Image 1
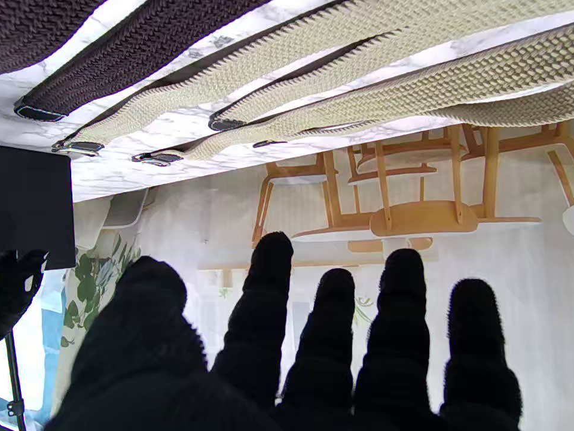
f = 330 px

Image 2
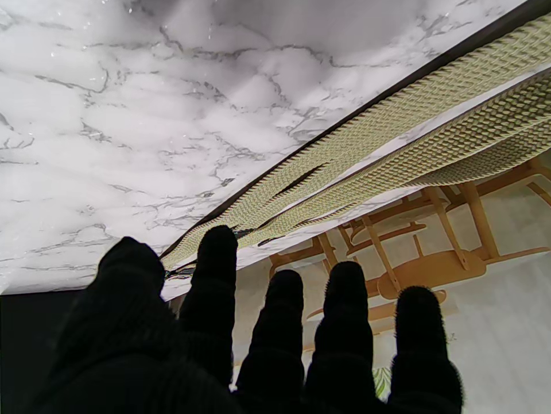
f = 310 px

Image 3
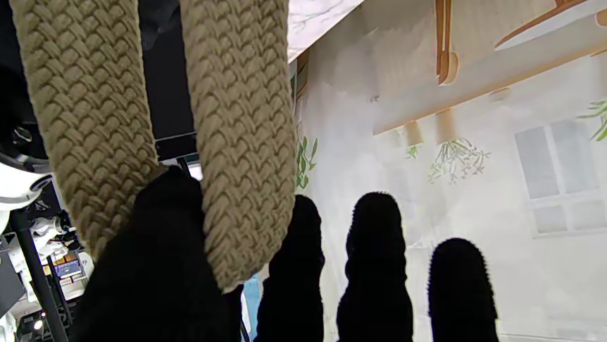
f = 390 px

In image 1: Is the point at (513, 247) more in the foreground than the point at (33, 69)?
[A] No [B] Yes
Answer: [A] No
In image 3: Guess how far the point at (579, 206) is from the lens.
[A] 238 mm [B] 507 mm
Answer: [B] 507 mm
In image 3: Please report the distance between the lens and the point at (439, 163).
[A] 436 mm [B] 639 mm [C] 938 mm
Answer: [B] 639 mm
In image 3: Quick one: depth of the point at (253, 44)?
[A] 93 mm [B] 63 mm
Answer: [A] 93 mm
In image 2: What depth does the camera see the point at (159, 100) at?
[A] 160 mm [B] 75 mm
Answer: [A] 160 mm
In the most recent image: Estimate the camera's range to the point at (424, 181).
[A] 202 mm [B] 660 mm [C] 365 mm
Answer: [B] 660 mm
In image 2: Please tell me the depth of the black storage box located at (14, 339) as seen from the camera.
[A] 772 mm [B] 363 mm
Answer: [B] 363 mm
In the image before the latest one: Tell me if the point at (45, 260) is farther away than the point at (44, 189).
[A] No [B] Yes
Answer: [B] Yes
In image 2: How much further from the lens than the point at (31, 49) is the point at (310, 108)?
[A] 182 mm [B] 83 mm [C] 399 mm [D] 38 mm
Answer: [B] 83 mm
